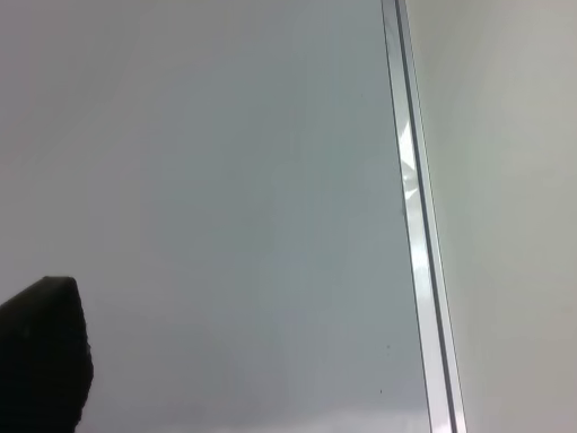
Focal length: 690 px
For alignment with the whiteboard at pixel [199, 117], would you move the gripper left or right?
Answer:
left
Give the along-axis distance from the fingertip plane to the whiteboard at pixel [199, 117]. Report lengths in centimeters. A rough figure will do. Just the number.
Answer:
33
